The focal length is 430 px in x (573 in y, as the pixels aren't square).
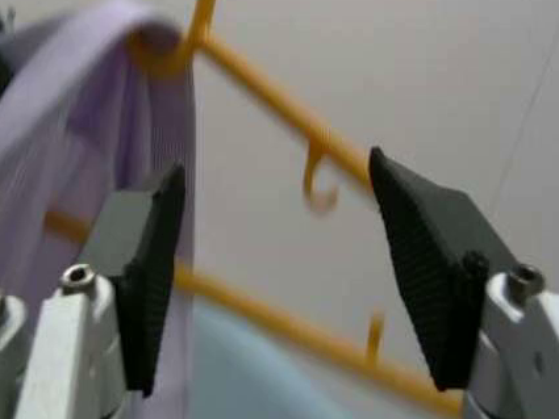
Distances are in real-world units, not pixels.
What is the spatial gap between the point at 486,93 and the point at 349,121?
257mm

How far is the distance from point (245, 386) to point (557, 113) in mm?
637

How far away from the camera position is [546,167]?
0.73 m

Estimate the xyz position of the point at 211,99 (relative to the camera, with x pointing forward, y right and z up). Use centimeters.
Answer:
(113.0, -18.6, 22.3)

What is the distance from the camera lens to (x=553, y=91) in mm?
761

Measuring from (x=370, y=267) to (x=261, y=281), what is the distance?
222 mm

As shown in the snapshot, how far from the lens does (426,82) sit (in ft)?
2.86

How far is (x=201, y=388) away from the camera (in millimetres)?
809

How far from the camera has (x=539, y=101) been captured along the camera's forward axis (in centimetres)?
76.5

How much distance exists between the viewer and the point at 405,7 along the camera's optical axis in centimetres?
93.7

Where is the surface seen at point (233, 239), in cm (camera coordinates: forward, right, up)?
(94.7, -10.5, -4.9)

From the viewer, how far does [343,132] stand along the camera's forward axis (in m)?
0.92

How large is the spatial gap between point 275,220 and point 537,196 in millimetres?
468

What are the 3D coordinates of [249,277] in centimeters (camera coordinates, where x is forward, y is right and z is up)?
(89.9, -6.6, -10.6)

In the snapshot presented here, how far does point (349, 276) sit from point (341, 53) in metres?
0.40

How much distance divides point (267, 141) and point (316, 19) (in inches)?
10.40

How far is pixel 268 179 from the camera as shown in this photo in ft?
3.15

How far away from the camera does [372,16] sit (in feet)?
3.19
